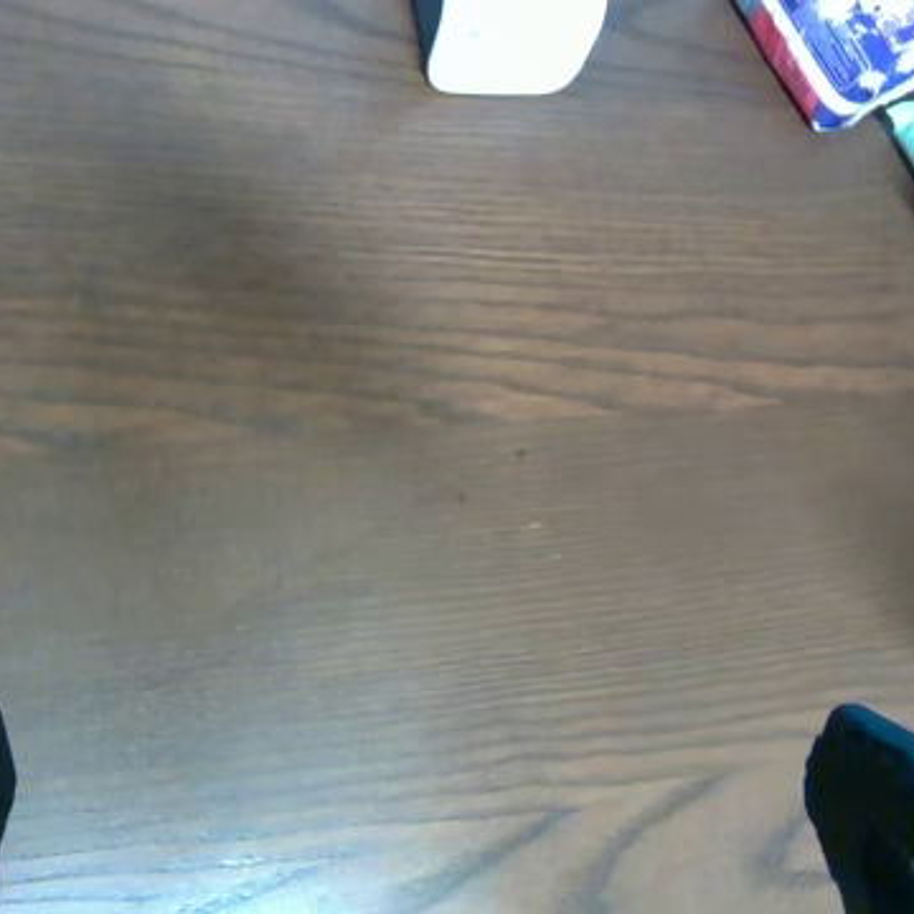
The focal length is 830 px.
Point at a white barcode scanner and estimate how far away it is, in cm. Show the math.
Location: (503, 46)
Edges: (422, 48), (590, 48)
Apparent size = 590 - 422 = 168 px
True size ≈ 8.9 cm
Distance from the camera = focal length * true size / apparent size = 830 * 8.9 / 168 = 44.0 cm
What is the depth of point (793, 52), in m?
0.491
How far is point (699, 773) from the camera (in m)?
0.388
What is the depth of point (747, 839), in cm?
38.6
